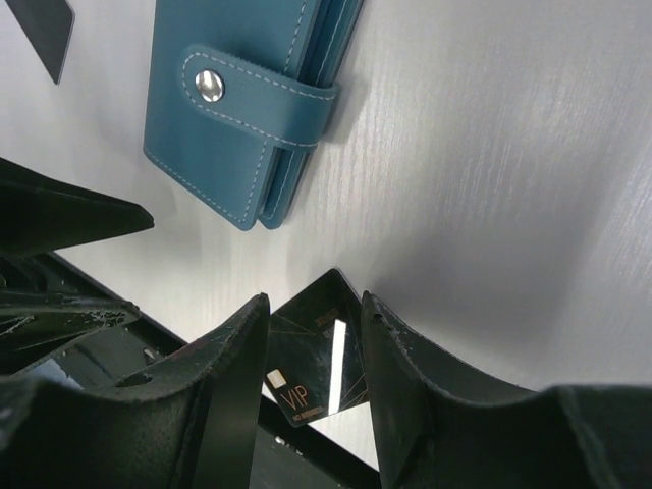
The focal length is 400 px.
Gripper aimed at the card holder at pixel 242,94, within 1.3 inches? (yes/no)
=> no
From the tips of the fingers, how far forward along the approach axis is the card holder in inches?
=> 1.3 inches
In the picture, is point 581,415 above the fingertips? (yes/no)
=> no
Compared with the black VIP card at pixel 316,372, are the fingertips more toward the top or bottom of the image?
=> top
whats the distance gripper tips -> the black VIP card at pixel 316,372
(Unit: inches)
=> 1.9 inches
